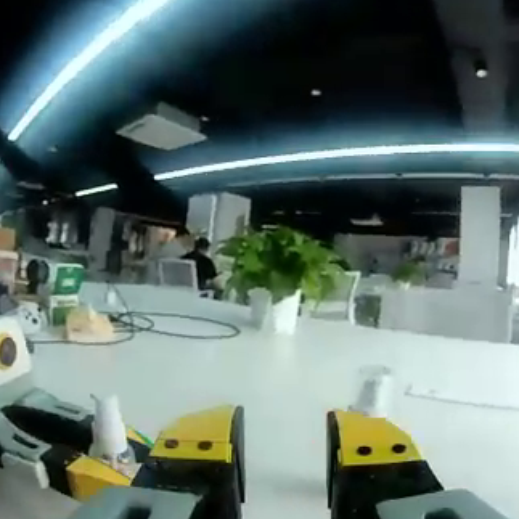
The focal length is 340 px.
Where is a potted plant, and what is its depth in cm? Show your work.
Position in the image: (280, 272)
Edge pixels: (237, 235), (306, 298)
Span in the image = √((306 − 237)² + (298 − 235)²) = 93 px
Actual span ≈ 27.4 cm
Distance from the camera = focal length × actual span / span in the image = 340 × 27.4 / 93 = 100.2 cm
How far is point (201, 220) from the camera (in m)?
5.423
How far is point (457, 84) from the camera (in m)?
2.583
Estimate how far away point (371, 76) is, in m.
2.724
